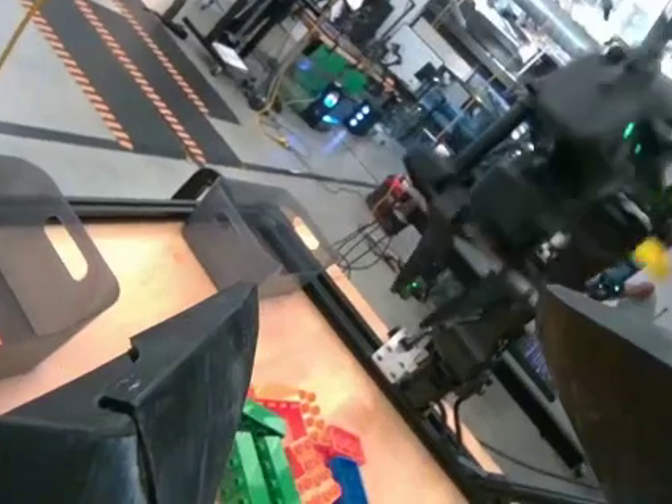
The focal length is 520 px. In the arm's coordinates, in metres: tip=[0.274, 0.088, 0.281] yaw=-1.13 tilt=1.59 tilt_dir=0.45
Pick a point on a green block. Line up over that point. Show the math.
Green block: at (277, 469)
Where the gripper would land: below the image
Offset right in the image ≈ 0.149 m
Offset up in the image ≈ 0.243 m
Image right, in the arm's axes = (cos(yaw), sin(yaw)) = (cos(-1.13), sin(-1.13)) = (0.427, -0.904)
Image up, in the arm's axes = (-sin(yaw), cos(yaw)) = (0.904, 0.427)
Move = offset right · image right + offset up · image up = 0.149 · (0.427, -0.904) + 0.243 · (0.904, 0.427) = (0.283, -0.031) m
New position = tip + move = (0.274, 0.088) + (0.283, -0.031) = (0.557, 0.057) m
Distance to move = √(0.283² + (-0.031)²) = 0.285 m
Lined up already (within 0.02 m)? 0.285 ≥ 0.02, so no
